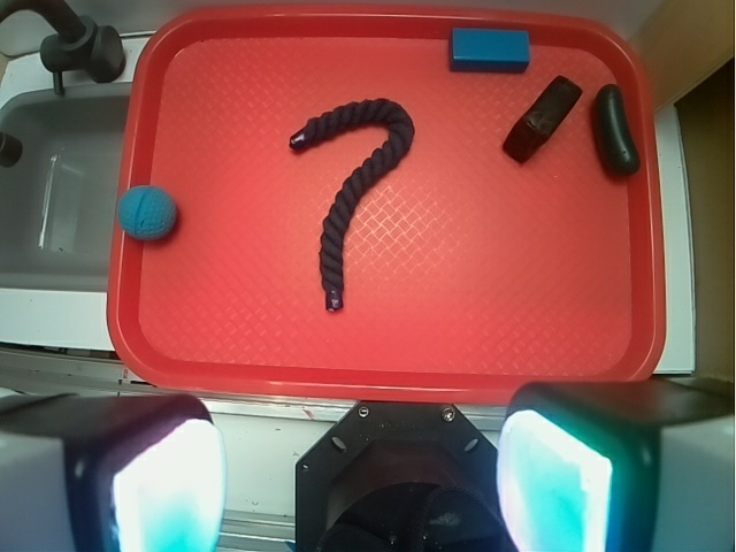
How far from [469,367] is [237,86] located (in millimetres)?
289

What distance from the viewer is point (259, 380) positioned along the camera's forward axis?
0.892 ft

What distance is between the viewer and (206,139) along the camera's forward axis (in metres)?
0.30

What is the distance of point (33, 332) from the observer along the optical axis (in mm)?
298

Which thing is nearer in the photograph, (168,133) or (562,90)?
(562,90)

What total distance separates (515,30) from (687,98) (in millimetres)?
154

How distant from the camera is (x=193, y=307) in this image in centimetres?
29.0

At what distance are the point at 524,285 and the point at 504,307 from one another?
0.02 meters

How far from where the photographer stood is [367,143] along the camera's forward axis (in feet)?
0.97

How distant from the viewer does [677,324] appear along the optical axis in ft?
0.91

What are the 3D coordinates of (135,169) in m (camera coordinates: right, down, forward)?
(-0.169, -0.088, 0.291)

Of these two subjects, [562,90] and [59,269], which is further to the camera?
[59,269]

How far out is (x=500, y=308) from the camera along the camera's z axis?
0.28 meters

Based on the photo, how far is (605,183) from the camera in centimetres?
28.7

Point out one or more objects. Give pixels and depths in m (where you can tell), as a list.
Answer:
- red tray (230,334): 0.287 m
- flat blue block (489,51): 0.287 m
- dark blue rope (352,190)
- grey sink (59,217): 0.307 m
- blue ball (148,214): 0.269 m
- black box (543,119): 0.250 m

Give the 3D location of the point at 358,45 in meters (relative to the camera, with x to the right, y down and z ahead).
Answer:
(0.007, -0.195, 0.305)

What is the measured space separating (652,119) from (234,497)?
1.429 feet
